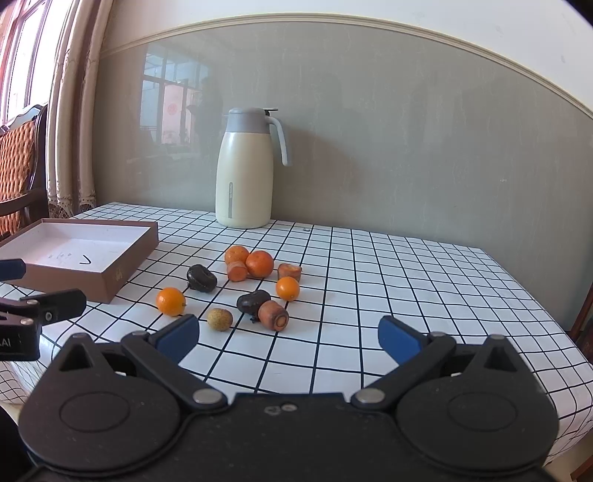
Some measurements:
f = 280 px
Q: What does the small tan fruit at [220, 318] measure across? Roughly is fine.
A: 3 cm
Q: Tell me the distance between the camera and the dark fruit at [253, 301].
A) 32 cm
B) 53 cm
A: A
